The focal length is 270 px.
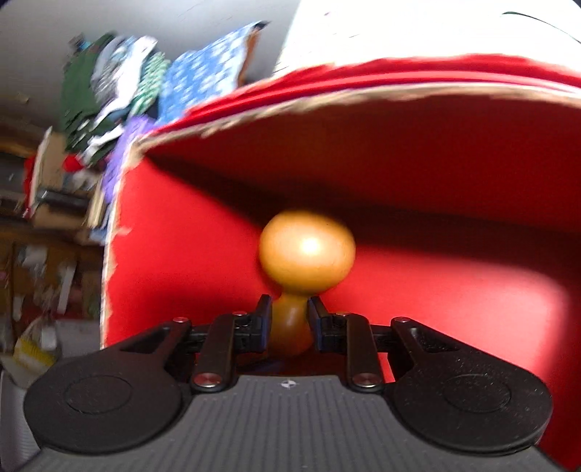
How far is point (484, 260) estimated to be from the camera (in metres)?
0.130

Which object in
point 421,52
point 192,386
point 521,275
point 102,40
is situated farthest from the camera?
point 102,40

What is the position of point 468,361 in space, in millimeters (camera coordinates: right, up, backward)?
(49, -34, -56)

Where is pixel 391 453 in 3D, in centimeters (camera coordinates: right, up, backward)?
(1.8, -3.9, -3.4)

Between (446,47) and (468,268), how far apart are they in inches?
6.90

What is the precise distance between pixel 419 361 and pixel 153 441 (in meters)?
0.066

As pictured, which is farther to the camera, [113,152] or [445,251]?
[113,152]

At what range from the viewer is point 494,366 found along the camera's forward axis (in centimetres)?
5.1

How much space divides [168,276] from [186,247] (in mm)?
25

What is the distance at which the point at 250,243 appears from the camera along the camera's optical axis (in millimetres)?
234

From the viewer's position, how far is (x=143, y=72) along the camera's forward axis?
415mm

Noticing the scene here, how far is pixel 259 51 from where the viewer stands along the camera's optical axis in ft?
1.580

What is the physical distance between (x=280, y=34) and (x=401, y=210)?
0.468m

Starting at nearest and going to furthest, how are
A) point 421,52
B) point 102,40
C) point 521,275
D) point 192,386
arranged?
point 192,386 → point 521,275 → point 421,52 → point 102,40

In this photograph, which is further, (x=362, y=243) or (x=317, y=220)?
(x=362, y=243)

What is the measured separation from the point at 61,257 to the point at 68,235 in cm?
18.2

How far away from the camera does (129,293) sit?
0.150 metres

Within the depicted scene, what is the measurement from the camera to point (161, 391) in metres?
0.049

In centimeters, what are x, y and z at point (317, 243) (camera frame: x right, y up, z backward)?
(1.5, -0.4, -14.6)

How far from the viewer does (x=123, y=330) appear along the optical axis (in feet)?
0.482

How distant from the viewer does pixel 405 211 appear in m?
0.162

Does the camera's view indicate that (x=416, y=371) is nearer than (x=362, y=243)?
Yes

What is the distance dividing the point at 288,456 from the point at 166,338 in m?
0.055
